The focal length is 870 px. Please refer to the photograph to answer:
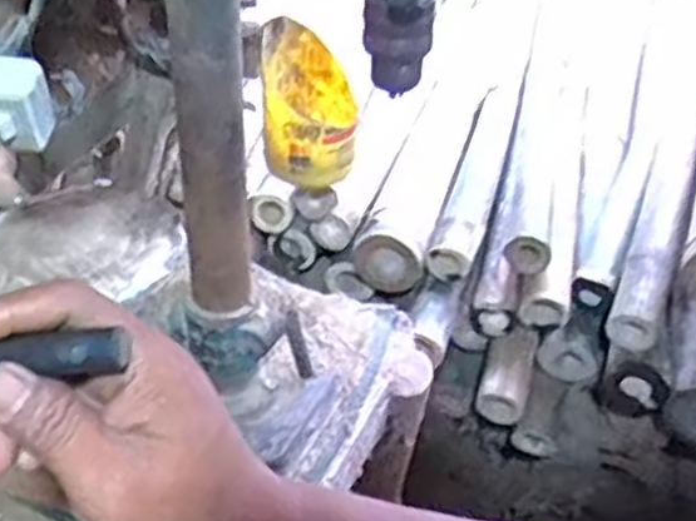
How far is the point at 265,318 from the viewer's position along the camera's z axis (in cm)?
65.9

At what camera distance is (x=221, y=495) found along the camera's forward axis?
1.016ft

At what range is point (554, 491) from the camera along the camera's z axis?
3.736 feet

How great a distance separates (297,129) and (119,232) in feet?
0.646

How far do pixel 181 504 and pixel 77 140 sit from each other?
0.711 meters

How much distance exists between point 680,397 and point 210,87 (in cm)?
62.7

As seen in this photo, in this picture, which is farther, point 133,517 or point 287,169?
point 287,169

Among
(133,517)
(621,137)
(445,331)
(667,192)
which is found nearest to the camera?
(133,517)

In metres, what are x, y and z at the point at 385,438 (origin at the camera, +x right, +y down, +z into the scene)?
(0.032, 0.163, 0.824)

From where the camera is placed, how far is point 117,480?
0.293 m

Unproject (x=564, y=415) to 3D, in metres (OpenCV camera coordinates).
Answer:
(0.248, 0.178, 1.060)

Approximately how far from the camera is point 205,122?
22.15 inches

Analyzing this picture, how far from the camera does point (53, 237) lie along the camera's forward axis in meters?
0.690

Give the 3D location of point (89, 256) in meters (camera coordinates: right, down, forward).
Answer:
(-0.206, -0.003, 0.677)

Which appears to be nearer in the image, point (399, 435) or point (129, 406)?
point (129, 406)

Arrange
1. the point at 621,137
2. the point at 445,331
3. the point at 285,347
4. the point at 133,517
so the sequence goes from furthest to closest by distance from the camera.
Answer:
the point at 621,137, the point at 445,331, the point at 285,347, the point at 133,517

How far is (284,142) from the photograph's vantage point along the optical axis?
0.819 metres

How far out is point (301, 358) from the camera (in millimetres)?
714

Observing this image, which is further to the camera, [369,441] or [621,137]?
[621,137]

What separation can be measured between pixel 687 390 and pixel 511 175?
1.038 ft

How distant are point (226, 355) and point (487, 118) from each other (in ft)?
2.340

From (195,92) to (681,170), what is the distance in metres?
0.714

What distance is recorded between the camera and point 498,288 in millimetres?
967
